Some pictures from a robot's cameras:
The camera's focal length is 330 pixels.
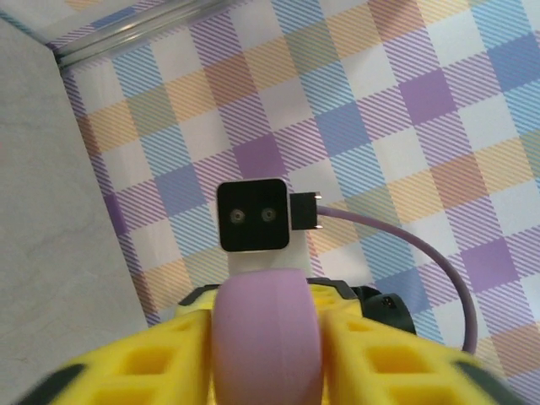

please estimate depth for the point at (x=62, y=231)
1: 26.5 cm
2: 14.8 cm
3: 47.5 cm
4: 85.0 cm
3: 47.5 cm
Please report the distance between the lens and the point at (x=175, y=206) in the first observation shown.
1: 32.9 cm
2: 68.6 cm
2: 68.6 cm
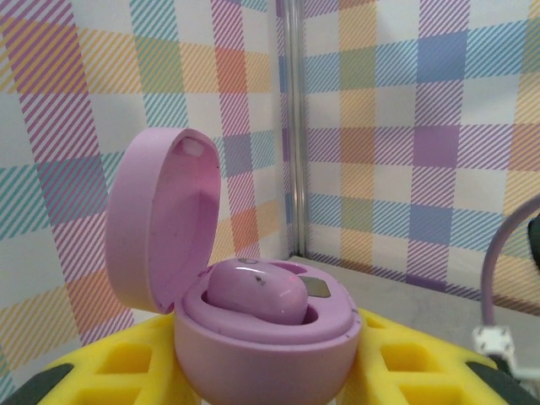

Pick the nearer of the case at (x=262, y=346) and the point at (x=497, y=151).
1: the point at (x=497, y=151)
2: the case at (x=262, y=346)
2: the case at (x=262, y=346)
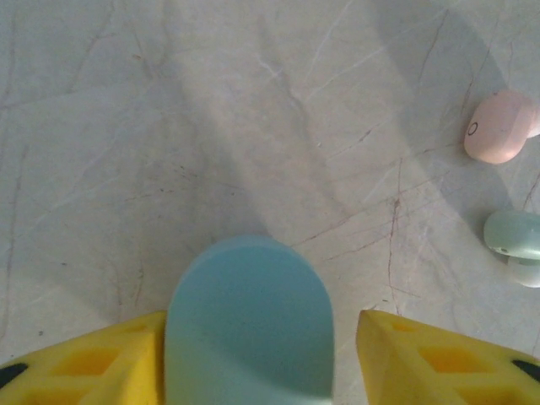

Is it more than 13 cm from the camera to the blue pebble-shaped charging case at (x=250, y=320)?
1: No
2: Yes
1: No
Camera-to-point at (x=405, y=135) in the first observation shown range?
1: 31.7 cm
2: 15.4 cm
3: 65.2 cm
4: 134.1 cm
3: 65.2 cm
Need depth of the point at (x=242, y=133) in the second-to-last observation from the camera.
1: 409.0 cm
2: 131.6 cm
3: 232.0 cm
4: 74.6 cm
4: 74.6 cm
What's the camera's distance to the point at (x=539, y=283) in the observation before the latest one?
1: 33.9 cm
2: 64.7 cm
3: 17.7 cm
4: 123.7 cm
2: 64.7 cm
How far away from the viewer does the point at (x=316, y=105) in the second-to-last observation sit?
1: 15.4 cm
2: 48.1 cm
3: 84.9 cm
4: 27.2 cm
3: 84.9 cm
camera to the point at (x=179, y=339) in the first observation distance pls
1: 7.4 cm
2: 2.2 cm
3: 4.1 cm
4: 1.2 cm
1: 7.4 cm
